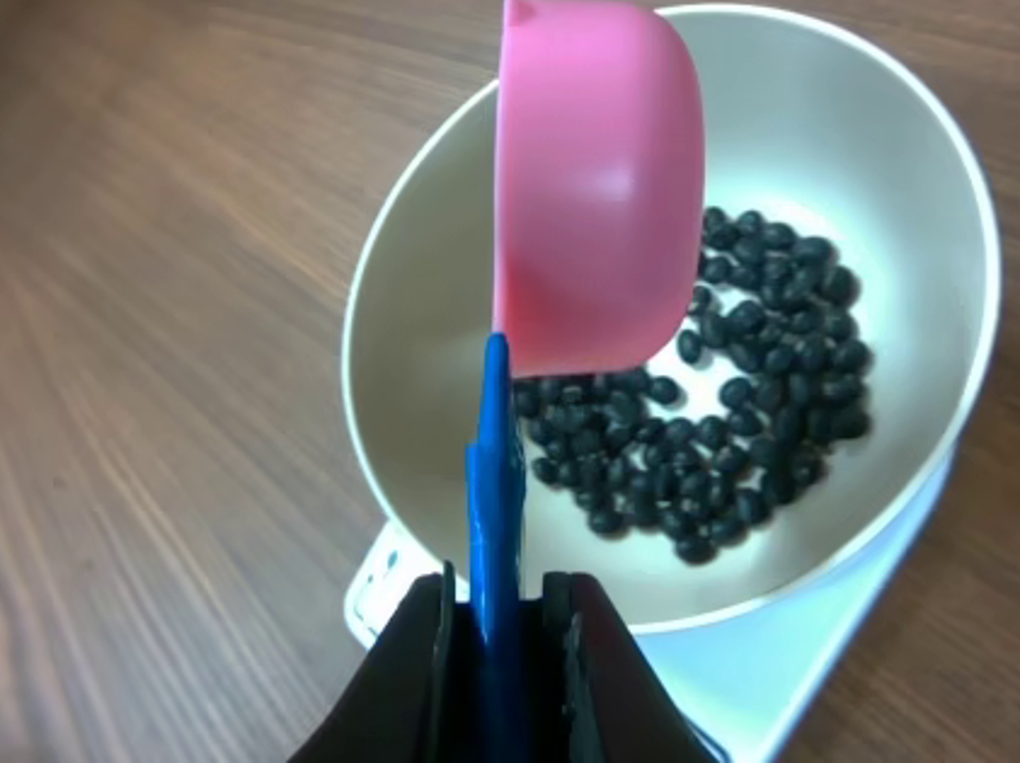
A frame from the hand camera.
1. The pink scoop located at <602, 148> and the white scale located at <742, 667>: distance?
168 mm
2. Need the pink scoop located at <602, 148>'s length.
64 mm
3. What depth does the camera see the white scale located at <742, 667> at?
223 mm
4. What does the pink scoop located at <602, 148> measure across?
35 mm
5. Camera-to-pink scoop located at <602, 148> range?
125 mm
